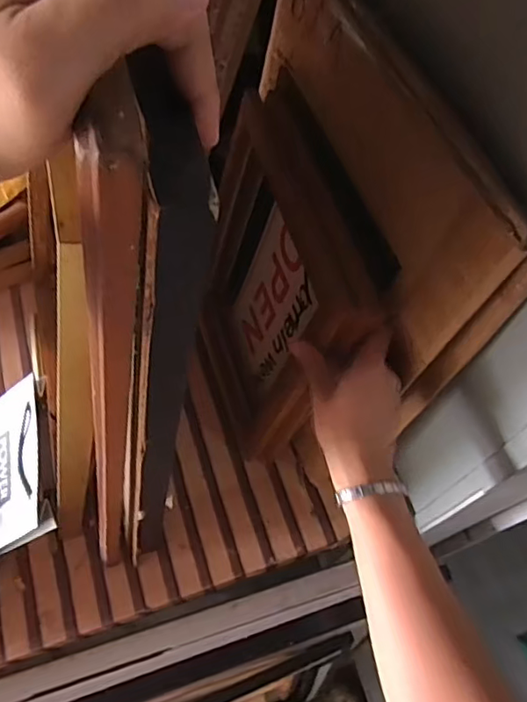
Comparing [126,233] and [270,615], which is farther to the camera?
[270,615]

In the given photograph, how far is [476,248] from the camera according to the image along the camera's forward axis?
0.377m

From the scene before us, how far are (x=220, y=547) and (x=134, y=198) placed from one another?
604 millimetres

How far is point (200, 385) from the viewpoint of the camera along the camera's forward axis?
0.781m

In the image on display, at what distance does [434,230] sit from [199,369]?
44.4 cm

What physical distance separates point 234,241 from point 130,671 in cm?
56.7

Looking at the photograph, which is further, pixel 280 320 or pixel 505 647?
pixel 505 647

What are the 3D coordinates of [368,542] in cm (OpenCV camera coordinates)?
(8.1, 14.8, 42.8)

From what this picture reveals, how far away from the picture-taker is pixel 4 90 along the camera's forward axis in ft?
0.468

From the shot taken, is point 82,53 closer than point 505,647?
Yes

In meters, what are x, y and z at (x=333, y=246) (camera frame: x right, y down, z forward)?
(0.062, -0.093, 0.490)

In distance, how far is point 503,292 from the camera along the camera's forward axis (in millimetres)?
394

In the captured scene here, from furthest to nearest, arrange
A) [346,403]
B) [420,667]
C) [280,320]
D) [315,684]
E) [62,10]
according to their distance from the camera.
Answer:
[315,684]
[280,320]
[346,403]
[420,667]
[62,10]

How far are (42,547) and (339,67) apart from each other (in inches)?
24.61

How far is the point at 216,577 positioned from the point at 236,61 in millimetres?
629

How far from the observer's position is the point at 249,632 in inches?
27.63

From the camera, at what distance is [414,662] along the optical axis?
0.387m

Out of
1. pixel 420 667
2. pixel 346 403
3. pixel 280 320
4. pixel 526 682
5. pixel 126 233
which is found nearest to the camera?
pixel 126 233

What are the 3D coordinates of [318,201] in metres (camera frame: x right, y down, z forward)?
(0.050, -0.138, 0.511)

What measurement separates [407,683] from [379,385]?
0.715ft

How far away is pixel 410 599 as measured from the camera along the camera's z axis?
40.1 centimetres

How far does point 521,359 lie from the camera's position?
425mm

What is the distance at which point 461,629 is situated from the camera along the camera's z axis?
1.301 feet
